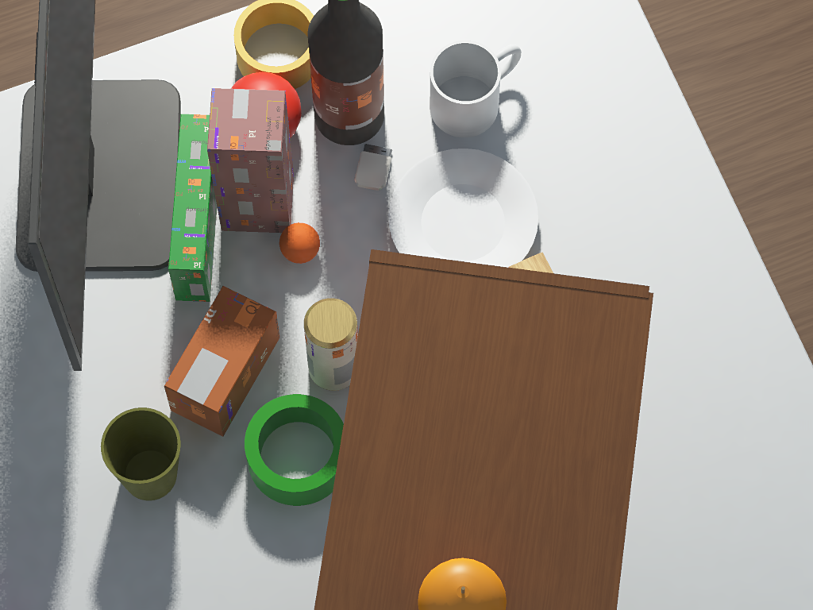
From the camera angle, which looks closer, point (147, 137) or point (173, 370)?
point (173, 370)

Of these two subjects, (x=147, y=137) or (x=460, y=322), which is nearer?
(x=460, y=322)

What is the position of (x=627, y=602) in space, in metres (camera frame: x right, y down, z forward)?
(0.221, 0.297, 2.558)

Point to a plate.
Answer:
(464, 209)

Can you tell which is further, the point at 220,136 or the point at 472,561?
the point at 220,136

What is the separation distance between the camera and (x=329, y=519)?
1.814 m

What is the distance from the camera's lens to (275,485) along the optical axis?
2.552m

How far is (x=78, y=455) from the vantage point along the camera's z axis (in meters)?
2.615

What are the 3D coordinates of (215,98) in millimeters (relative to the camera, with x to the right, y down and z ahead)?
(-189, -205, 2534)

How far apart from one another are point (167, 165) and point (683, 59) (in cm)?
118.2

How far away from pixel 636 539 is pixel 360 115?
52.6 centimetres

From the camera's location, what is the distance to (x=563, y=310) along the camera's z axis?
1.871 m

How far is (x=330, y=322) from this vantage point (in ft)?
8.280

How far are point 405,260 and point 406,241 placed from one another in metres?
0.799

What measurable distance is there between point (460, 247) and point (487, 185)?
76mm

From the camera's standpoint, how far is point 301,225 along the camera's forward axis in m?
2.664

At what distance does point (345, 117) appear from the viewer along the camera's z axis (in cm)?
267.5

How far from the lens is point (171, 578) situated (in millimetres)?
2568

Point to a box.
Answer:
(193, 214)
